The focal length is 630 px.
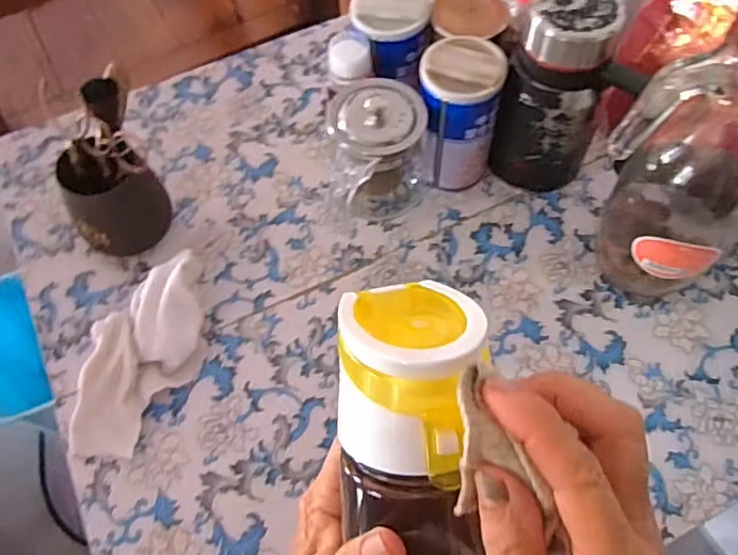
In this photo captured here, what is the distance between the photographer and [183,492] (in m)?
0.461

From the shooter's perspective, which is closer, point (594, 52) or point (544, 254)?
point (594, 52)

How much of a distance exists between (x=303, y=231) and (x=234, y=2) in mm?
583

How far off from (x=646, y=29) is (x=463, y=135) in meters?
0.194

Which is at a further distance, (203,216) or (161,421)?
(203,216)

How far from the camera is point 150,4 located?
93.2cm

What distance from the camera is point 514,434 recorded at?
22.0cm

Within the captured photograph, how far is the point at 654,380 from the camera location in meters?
0.493

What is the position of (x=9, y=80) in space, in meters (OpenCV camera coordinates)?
(-0.478, -0.261, 0.842)

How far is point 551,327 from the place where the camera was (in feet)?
1.691

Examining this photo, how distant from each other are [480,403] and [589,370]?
30.2 cm

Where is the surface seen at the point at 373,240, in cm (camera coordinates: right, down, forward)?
(0.4, -3.2, 55.9)

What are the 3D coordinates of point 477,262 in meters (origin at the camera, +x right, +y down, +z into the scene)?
(0.093, -0.013, 0.545)

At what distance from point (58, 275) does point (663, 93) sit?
1.598ft

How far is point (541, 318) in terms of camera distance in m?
0.520

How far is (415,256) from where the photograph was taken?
1.805 ft

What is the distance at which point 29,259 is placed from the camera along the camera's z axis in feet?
1.813

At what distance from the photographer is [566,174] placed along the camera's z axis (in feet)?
1.889

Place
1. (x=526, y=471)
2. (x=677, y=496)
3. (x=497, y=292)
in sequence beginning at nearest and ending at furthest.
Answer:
(x=526, y=471) < (x=677, y=496) < (x=497, y=292)

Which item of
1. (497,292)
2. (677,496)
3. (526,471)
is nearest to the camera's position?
(526,471)

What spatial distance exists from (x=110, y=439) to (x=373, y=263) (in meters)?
0.250

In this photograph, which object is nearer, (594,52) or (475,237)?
(594,52)

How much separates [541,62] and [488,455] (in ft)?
1.171
